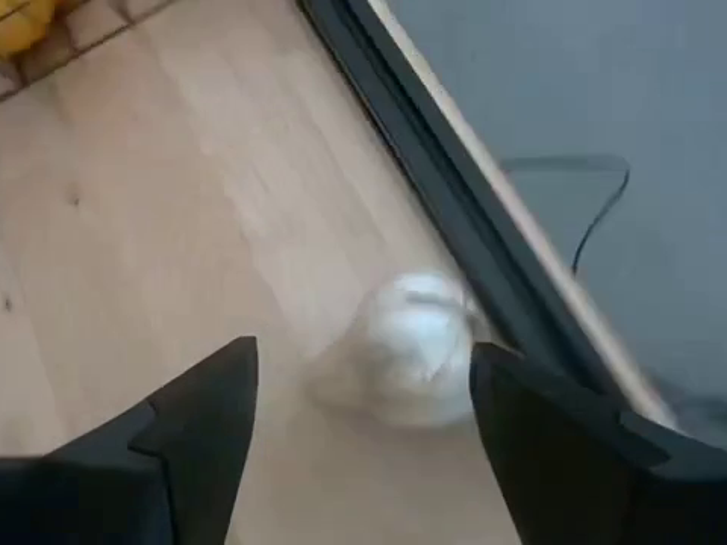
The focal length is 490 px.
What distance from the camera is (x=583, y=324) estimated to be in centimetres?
15.4

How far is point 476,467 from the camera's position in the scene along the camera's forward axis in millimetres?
162

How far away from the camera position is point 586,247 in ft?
0.56

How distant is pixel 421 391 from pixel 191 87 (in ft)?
0.54

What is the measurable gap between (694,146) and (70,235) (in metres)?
0.24

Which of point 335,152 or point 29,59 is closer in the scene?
point 335,152

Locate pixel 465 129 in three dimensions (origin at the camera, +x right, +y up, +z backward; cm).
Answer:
(3.6, 5.1, -17.8)

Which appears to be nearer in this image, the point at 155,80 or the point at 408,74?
the point at 408,74

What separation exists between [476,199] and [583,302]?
47 millimetres

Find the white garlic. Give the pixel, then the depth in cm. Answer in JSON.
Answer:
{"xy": [417, 347], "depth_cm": 12.9}

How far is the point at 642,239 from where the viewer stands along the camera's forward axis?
0.17 m

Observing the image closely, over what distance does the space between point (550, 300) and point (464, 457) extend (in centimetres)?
5.8

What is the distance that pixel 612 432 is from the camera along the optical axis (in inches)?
2.71

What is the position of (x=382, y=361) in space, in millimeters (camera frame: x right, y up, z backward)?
(5, -24, -133)

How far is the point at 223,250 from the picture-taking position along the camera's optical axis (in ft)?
0.62

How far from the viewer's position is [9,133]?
0.21 meters

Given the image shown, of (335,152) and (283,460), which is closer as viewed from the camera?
(283,460)

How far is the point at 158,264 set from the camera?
0.620 ft
